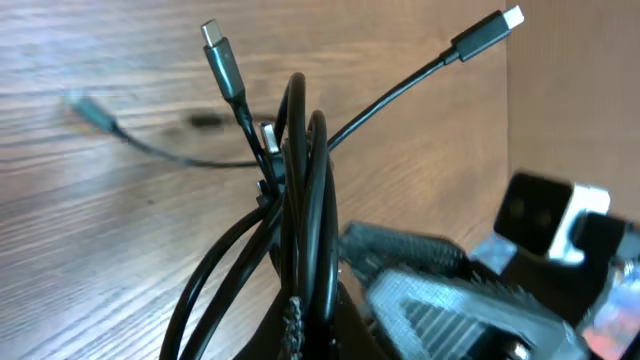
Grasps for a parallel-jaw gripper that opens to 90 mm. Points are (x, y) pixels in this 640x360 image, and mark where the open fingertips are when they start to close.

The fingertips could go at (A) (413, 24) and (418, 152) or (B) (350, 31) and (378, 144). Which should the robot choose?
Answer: A

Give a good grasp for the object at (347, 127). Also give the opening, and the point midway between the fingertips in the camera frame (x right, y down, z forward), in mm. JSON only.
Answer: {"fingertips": [[414, 156], [426, 21]], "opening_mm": 75, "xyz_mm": [55, -51, 181]}

